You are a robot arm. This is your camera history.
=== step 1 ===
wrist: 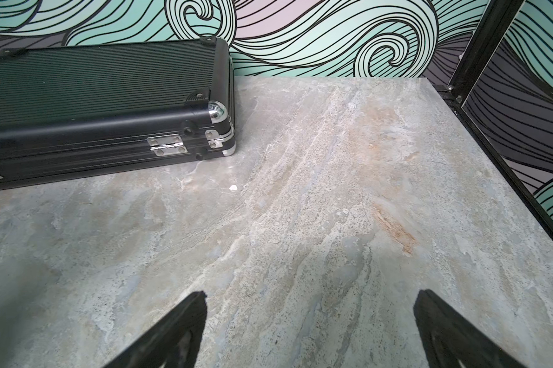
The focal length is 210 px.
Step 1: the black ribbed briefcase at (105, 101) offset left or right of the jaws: Left 21 centimetres.
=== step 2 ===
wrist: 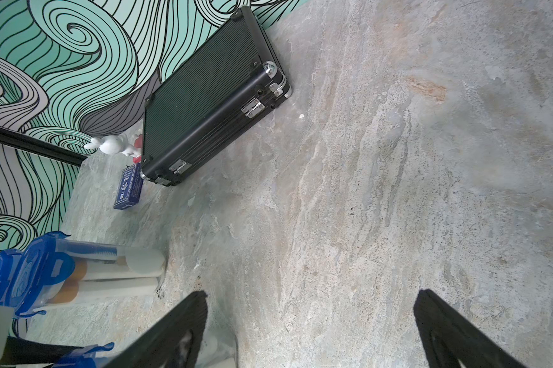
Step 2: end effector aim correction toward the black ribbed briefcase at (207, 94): Left 17 centimetres; up 5 centimetres.
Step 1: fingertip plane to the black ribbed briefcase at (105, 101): 17 centimetres.
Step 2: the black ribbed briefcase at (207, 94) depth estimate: 36 centimetres.
